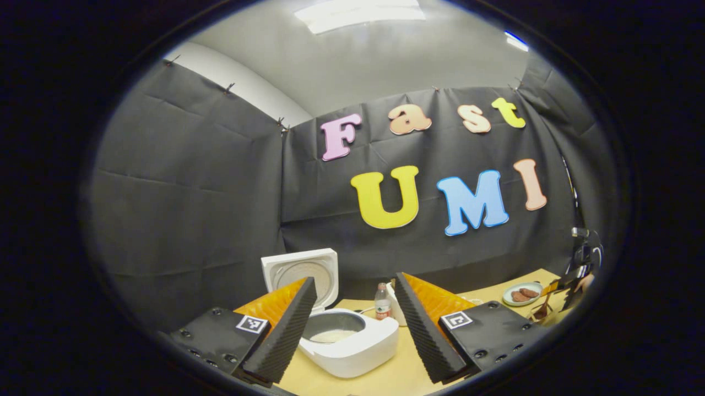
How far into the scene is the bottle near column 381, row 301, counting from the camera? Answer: 55.2 centimeters
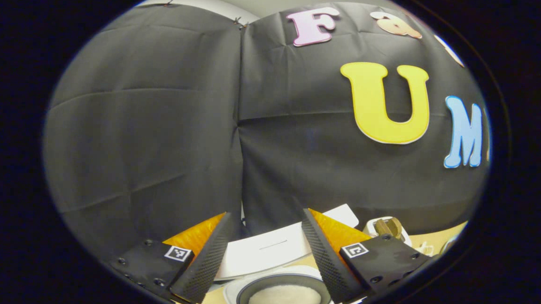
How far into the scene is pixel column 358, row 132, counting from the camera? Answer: 44.3 centimeters
